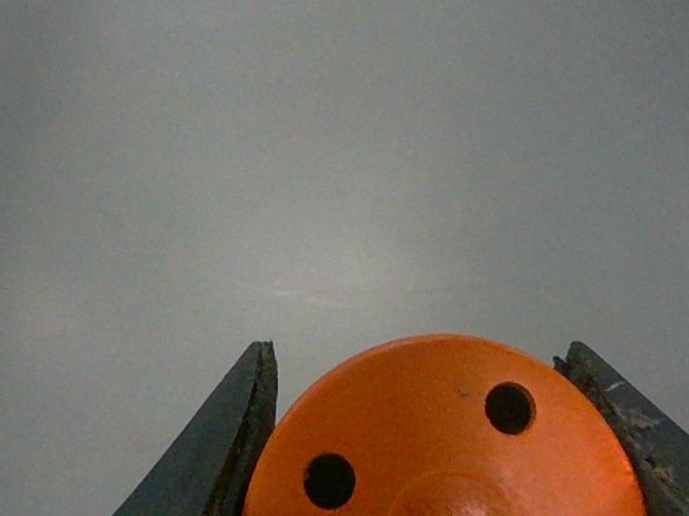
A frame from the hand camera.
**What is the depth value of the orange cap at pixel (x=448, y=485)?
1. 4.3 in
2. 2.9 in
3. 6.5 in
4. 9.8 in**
2

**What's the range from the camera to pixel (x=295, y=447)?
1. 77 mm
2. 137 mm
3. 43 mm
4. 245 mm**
1

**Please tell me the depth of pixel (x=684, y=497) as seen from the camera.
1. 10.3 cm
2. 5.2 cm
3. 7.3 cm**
3

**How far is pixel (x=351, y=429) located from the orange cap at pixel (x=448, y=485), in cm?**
1.2 cm

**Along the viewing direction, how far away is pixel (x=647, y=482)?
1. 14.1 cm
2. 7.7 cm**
2

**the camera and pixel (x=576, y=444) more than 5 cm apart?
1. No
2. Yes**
2

